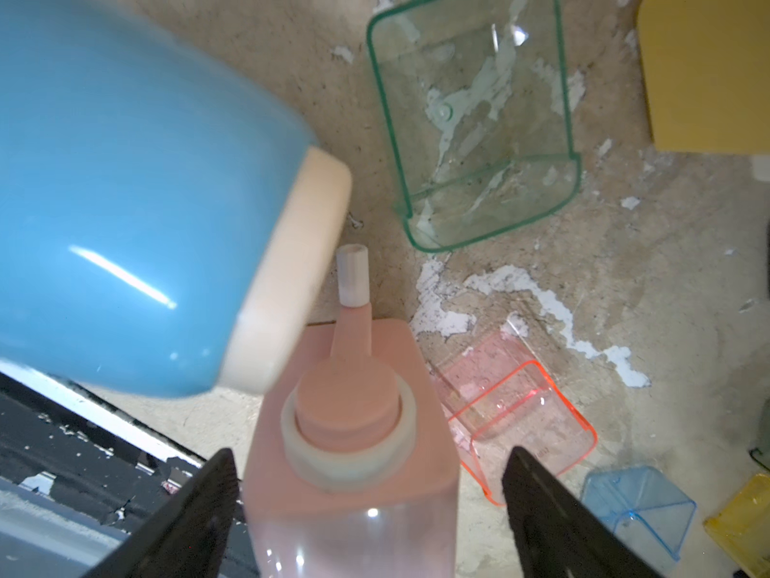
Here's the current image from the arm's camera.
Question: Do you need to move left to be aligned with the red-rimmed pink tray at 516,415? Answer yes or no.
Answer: No

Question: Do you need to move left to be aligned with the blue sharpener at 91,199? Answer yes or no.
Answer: Yes

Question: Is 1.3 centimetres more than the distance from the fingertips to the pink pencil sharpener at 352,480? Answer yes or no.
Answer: No

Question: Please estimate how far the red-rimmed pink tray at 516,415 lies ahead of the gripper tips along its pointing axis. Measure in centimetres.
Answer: 6.5 centimetres

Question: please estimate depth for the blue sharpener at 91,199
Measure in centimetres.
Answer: 3.7 centimetres

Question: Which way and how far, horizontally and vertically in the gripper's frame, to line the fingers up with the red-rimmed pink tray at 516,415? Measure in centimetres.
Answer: Right by 7.7 centimetres, down by 5.2 centimetres

